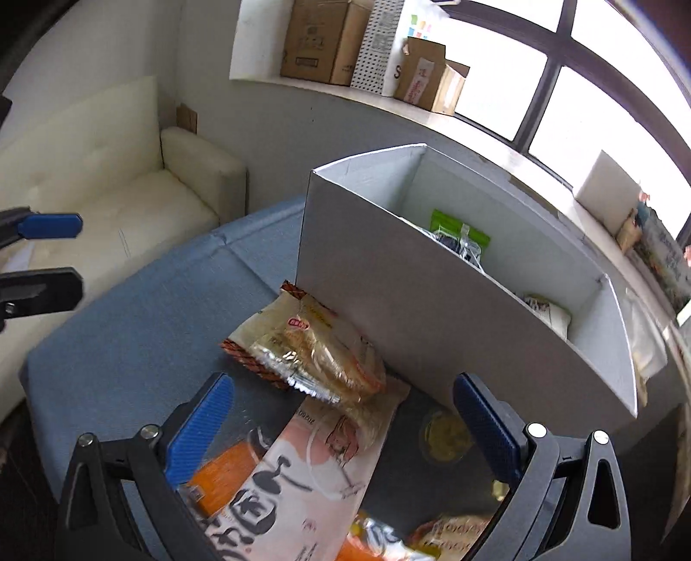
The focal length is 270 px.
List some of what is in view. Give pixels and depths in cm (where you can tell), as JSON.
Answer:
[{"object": "orange pack", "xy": [220, 474], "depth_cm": 12.0}, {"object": "white open box", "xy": [431, 311], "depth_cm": 15.3}, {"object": "pink-and-white bag", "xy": [301, 487], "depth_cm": 10.4}, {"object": "clear-wrapped bread pack", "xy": [320, 350]}]

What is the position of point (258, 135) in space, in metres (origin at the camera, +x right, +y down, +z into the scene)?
(-0.215, -0.427, 0.577)

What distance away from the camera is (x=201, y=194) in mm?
736

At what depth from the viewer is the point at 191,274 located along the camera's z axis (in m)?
0.230

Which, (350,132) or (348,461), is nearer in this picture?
(348,461)

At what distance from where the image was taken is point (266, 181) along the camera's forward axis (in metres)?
0.649

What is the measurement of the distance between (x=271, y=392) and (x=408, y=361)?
10.4cm

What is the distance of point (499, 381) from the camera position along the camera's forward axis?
14.5cm

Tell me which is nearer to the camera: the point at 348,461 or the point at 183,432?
the point at 183,432

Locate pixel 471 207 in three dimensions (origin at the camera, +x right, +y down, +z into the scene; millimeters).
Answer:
(158, -110, 278)

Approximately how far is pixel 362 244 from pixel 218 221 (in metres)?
0.726

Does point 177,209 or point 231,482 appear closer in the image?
point 231,482

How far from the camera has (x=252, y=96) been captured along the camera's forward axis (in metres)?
0.514

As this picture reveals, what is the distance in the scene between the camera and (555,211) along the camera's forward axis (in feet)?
0.880

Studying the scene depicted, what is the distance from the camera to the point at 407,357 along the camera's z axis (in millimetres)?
191

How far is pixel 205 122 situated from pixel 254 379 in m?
0.960

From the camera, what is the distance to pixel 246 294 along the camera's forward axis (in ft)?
0.754
